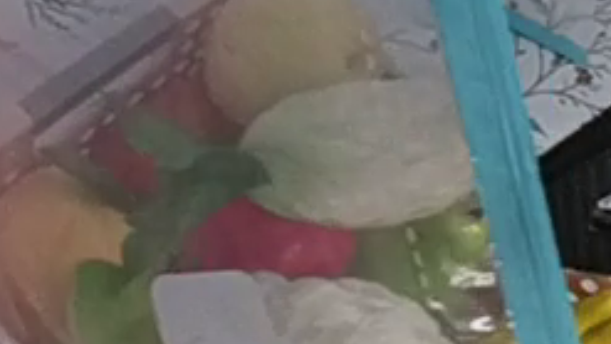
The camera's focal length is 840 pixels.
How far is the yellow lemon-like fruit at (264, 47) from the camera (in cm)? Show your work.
Actual span ~ 6.9 cm
Edges: (206, 69), (364, 12)
Span in pixels = sqrt((364 - 206)**2 + (69 - 12)**2) = 168 px
Distance from the camera = focal length * actual span / span in pixels = 840 * 6.9 / 168 = 34.5 cm
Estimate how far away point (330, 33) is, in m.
0.33
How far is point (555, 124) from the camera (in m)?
0.53
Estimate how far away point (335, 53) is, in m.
0.33
